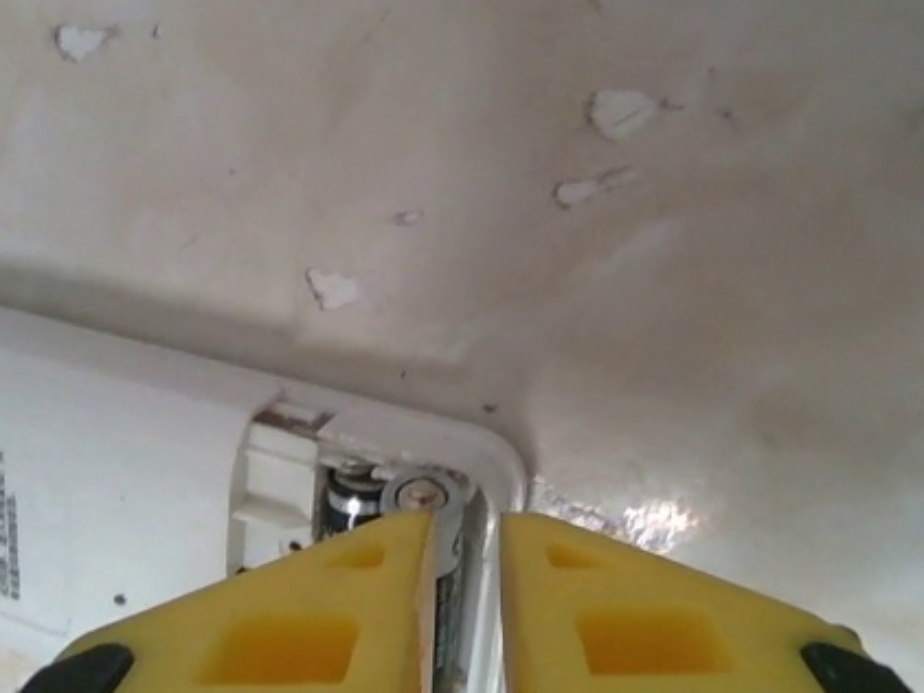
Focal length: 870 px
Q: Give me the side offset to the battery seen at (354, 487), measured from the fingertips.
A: left: 1.5 cm
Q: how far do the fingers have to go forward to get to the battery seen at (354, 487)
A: about 1.8 cm
